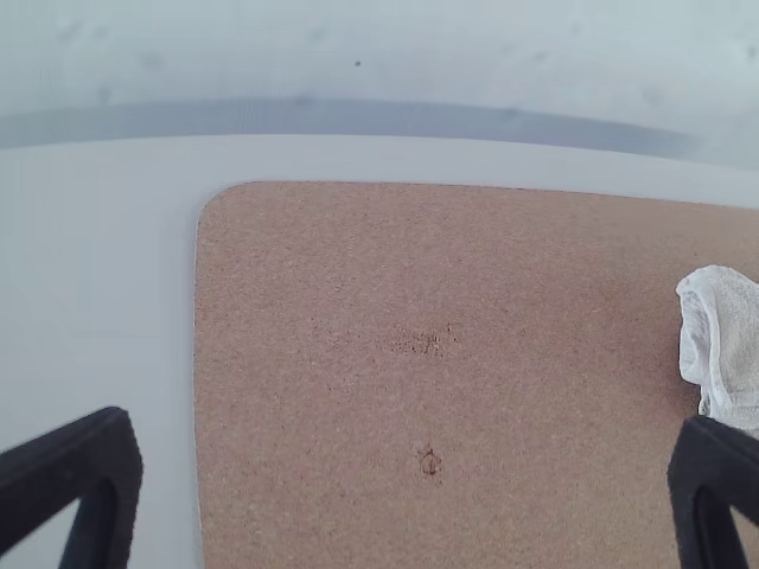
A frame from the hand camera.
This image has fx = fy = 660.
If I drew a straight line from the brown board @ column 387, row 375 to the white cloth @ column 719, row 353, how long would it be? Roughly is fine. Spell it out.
two hundred four millimetres

